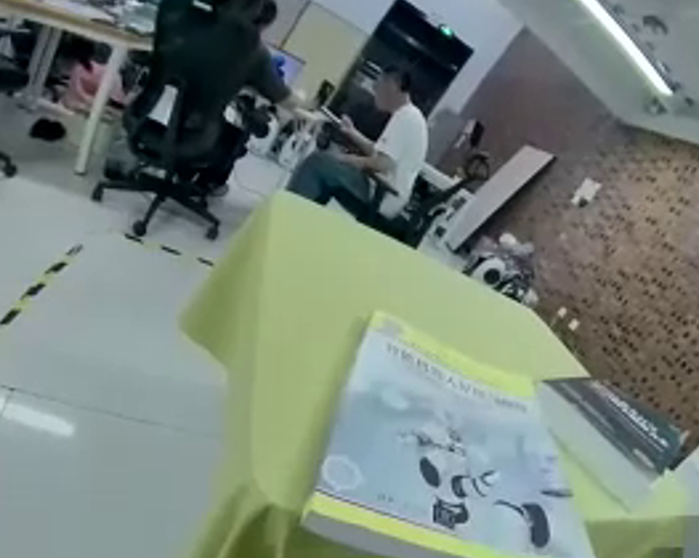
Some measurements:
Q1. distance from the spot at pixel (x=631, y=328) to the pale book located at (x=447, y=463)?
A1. Around 3.23 meters, point to point.

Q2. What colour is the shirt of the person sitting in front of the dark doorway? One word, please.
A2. White

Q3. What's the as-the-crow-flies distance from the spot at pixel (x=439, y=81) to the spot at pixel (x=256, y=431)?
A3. Approximately 9.21 meters.

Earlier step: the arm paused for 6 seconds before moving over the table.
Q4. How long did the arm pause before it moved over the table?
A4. 6 seconds

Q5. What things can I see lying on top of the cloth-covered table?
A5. Two books

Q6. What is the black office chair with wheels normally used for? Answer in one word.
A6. Sitting

